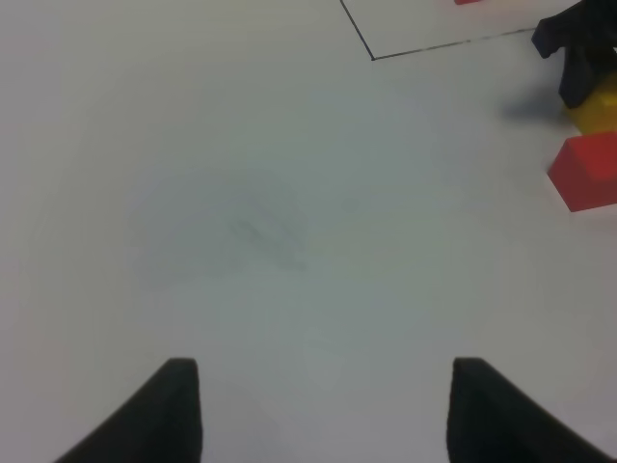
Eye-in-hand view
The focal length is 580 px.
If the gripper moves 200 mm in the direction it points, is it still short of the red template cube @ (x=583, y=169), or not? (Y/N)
Y
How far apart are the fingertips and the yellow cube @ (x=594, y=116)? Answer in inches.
roughly 16.6 in
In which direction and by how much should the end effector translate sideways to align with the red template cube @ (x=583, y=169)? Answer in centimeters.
Something like 18.9 cm to the right.
